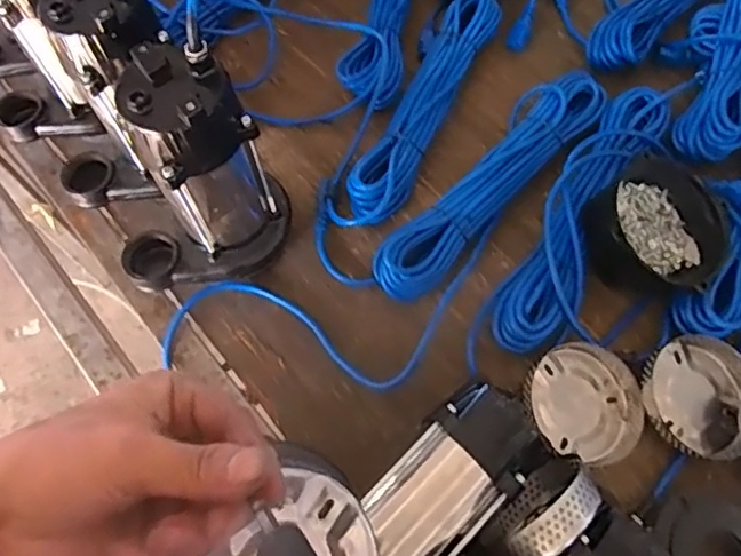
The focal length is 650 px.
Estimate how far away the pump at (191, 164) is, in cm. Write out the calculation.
Endpoints: (202, 44), (202, 281)
Real span ~ 21.3 cm
Apparent span = 281 - 44 = 237 px
Depth = focal length * real span / apparent span = 650 * 21.3 / 237 = 58.4 cm
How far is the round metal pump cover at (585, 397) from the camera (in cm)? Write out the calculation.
Endpoints: (587, 343), (587, 467)
Real span ~ 11.6 cm
Apparent span = 467 - 343 = 124 px
Depth = focal length * real span / apparent span = 650 * 11.6 / 124 = 60.8 cm
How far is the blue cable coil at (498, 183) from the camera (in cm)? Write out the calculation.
Endpoints: (593, 77), (383, 291)
Real span ~ 33.3 cm
Apparent span = sqrt((593 - 383)**2 + (291 - 77)**2) = 300 px
Depth = focal length * real span / apparent span = 650 * 33.3 / 300 = 72.1 cm
